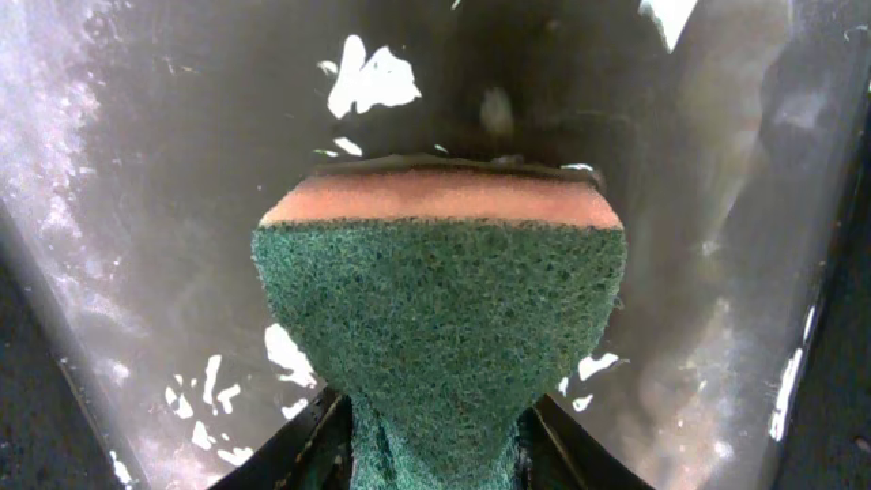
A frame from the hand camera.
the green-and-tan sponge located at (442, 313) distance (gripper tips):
3.7 cm
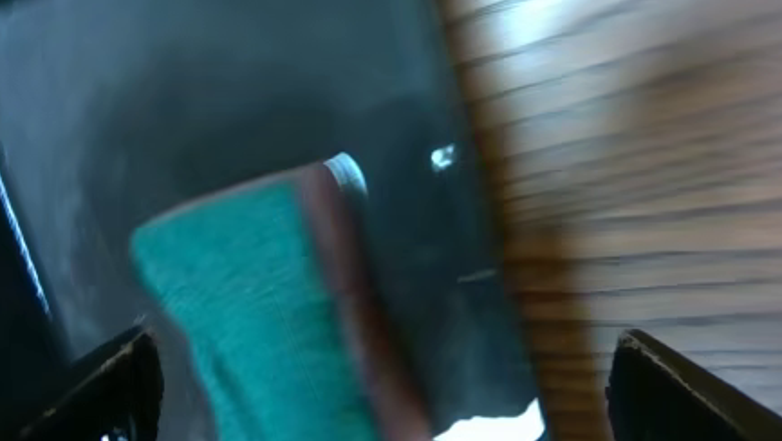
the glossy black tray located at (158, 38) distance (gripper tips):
13.1 cm
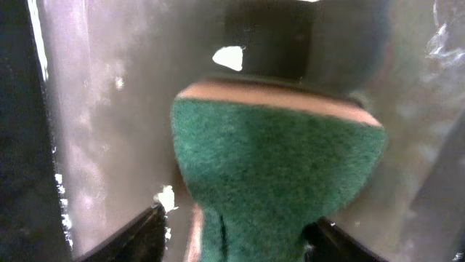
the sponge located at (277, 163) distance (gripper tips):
3.8 cm
